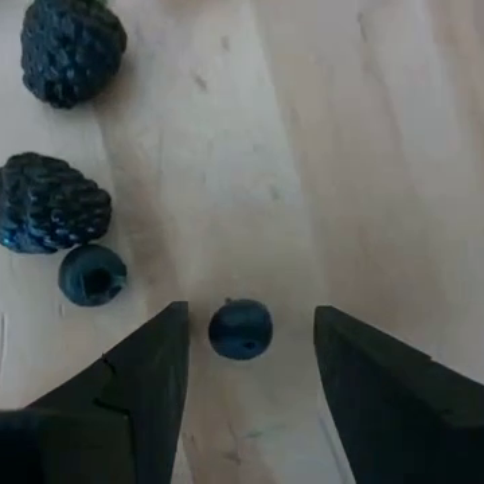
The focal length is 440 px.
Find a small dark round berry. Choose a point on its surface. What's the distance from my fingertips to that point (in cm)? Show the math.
Where the fingertips would meet: pixel (253, 322), depth ≈ 11.0 cm
Small dark round berry: pixel (92, 281), depth ≈ 10.2 cm
Ahead = object depth − fingertip depth = 10.2 − 11.0 = -0.8 cm
Right of the fingertips ≈ -3.9 cm
Down from the fingertips ≈ -1.1 cm
Straight-line distance = √(ahead² + right² + down²) = √((-0.8)² + (-3.9)² + (-1.1)²) = 4.1 cm
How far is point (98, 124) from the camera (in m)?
0.111
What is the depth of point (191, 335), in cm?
11.0
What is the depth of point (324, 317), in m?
0.099
